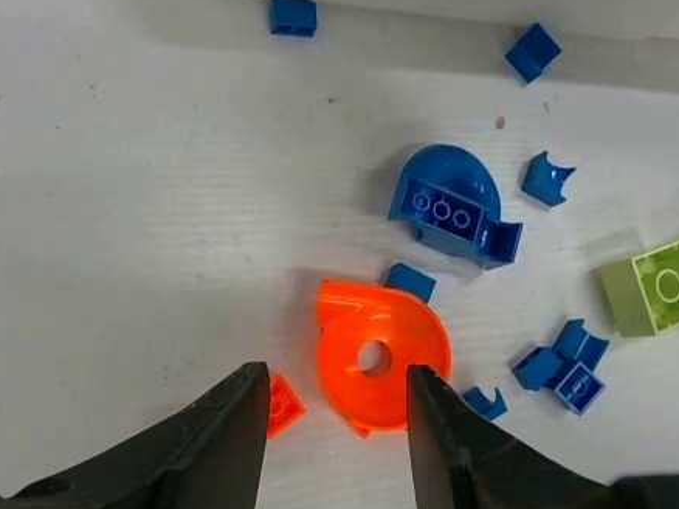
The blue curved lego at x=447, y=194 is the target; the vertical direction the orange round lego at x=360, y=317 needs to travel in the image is up.
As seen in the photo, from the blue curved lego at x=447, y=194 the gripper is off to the left.
